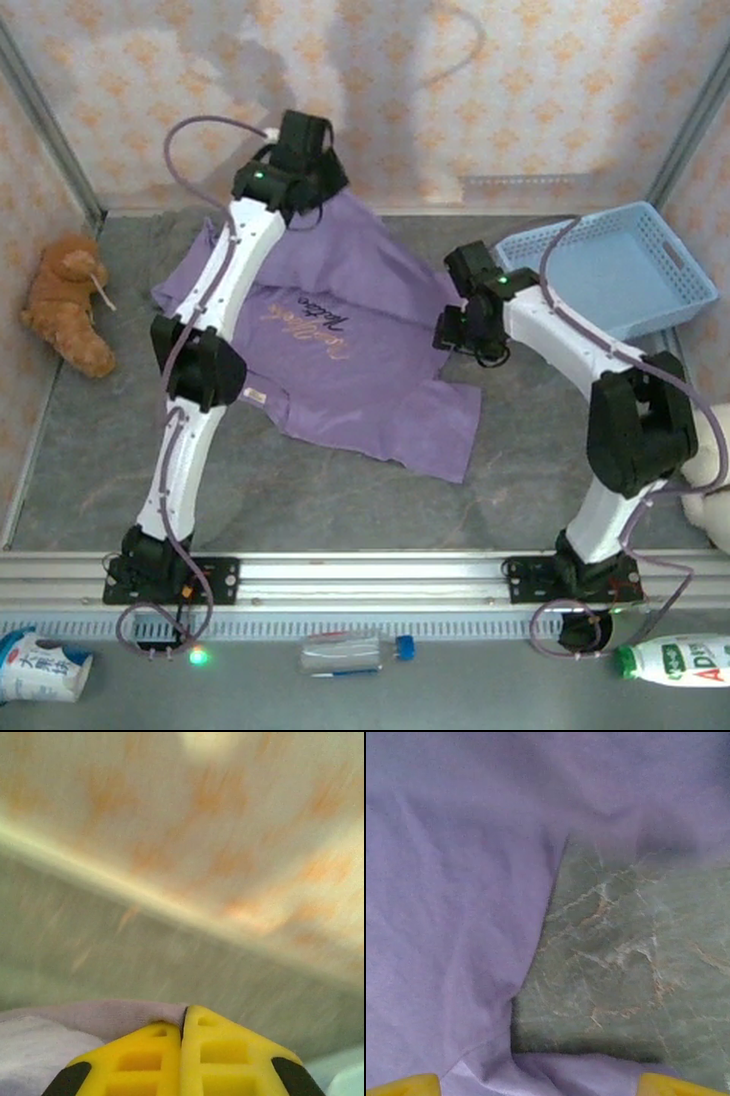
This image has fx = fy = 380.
The off-center distance of the shirt @ (390,935) from the gripper centerline is 0.07 metres left.
Looking down the gripper's axis, the fingertips are behind the shirt @ (390,935) by 0.10 metres.
